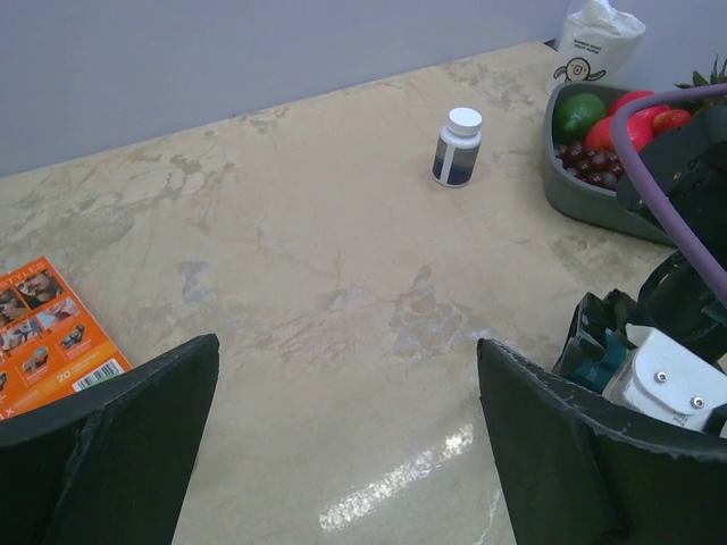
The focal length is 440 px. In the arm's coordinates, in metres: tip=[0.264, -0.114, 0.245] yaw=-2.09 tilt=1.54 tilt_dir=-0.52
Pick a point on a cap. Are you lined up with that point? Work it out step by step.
Cap: pixel (466, 119)
Going straight down, the gripper lands at: (348, 511)
Offset right in the picture ~ 0.126 m
Offset up in the picture ~ 0.386 m
Picture right, in the arm's axes = (cos(yaw), sin(yaw)) = (cos(-2.09), sin(-2.09)) = (-0.496, -0.868)
Picture up, in the arm's axes = (-sin(yaw), cos(yaw)) = (0.868, -0.496)
Move = offset right * picture right + offset up * picture up = 0.126 * (-0.496, -0.868) + 0.386 * (0.868, -0.496) = (0.273, -0.301) m
New position = tip + move = (0.264, -0.114) + (0.273, -0.301) = (0.537, -0.415) m
Distance to move = sqrt(0.273**2 + (-0.301)**2) = 0.406 m
Lined up (within 0.02 m)? 0.406 >= 0.02, so no
